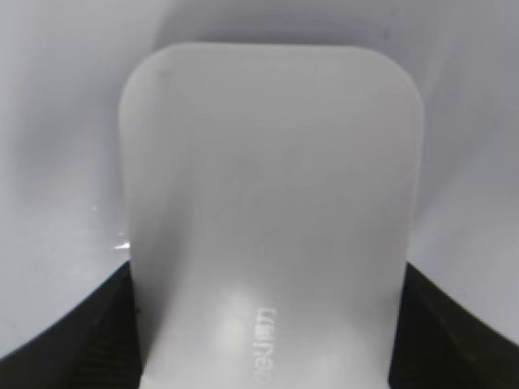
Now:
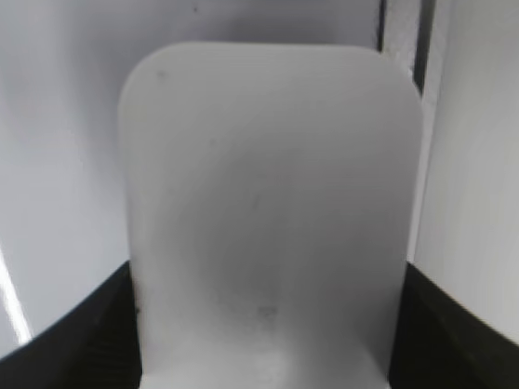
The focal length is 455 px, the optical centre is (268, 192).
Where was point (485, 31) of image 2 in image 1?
out of view
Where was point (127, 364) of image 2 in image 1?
on the gripper
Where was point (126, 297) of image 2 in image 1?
on the gripper
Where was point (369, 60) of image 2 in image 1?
moved
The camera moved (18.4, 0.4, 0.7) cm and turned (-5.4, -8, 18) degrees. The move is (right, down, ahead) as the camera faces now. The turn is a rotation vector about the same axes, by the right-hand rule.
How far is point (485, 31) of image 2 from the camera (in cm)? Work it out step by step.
Match in image 1: out of view, so can't triangulate
Estimated depth: about 13.1 cm
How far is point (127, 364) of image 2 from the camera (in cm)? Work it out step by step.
Match in image 1: it moves with the camera, so can't triangulate
Estimated depth: about 9.8 cm
